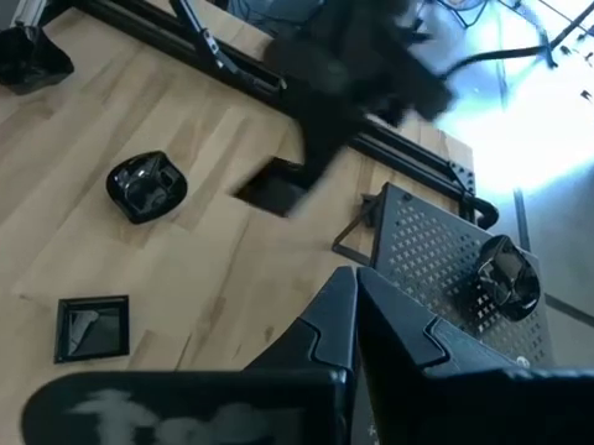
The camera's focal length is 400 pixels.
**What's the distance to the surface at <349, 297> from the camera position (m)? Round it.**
Roughly 0.08 m.

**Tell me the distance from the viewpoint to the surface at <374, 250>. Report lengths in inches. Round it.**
Roughly 16 in.

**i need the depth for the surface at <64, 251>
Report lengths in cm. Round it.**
Roughly 45 cm.

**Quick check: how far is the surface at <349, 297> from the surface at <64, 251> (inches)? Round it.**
Roughly 17 in.

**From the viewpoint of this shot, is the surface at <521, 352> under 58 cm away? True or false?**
True.

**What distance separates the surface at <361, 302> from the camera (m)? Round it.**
Roughly 0.09 m.

